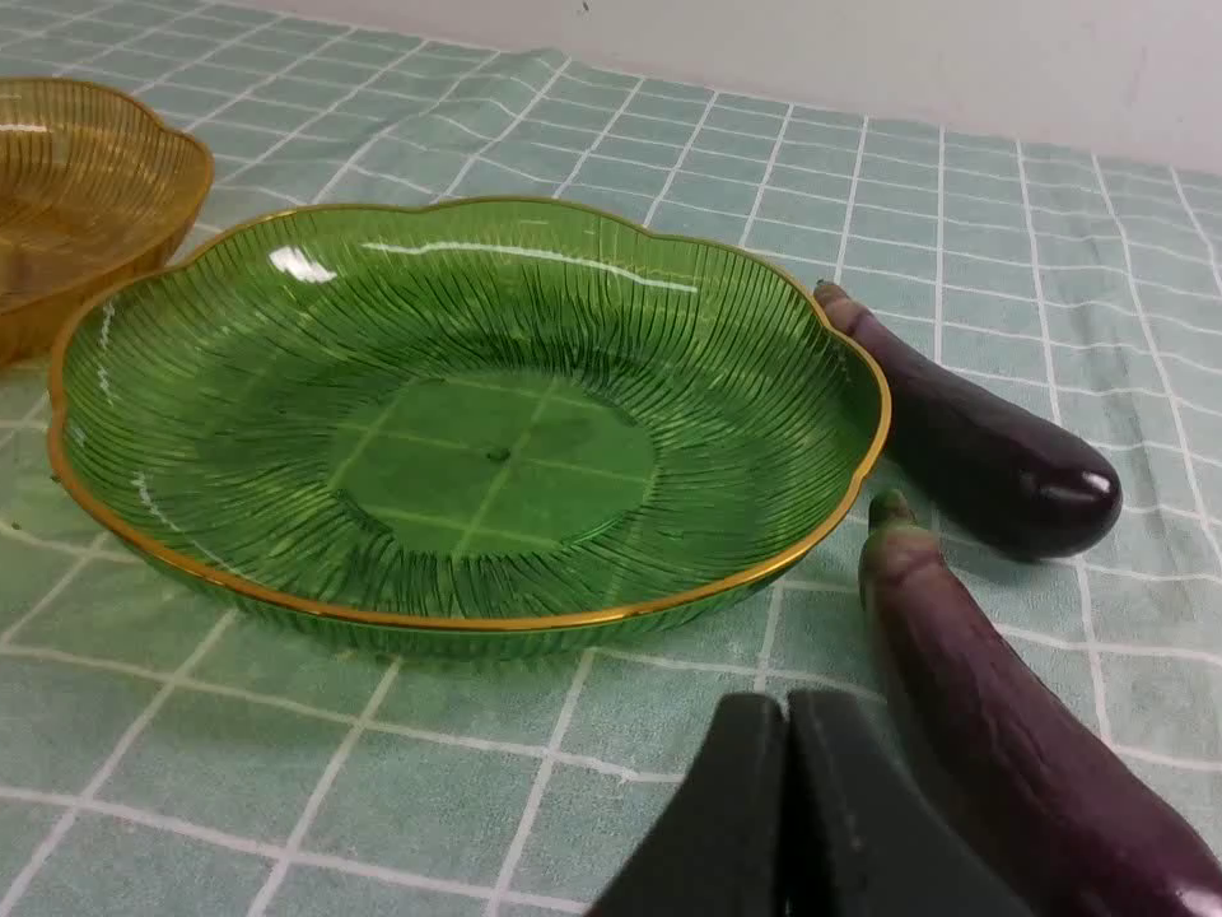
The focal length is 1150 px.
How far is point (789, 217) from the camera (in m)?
0.587
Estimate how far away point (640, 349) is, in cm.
44.5
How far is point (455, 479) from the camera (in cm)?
37.3
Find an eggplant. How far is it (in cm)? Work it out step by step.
Position in the image: (1015, 475)
Edge pixels: (917, 480), (977, 385)
Apparent size = sqrt((977 - 917)^2 + (480 - 385)^2) = 112 px
True size ≈ 3.8 cm
Distance from the camera = focal length * true size / apparent size = 1150 * 3.8 / 112 = 39.0 cm
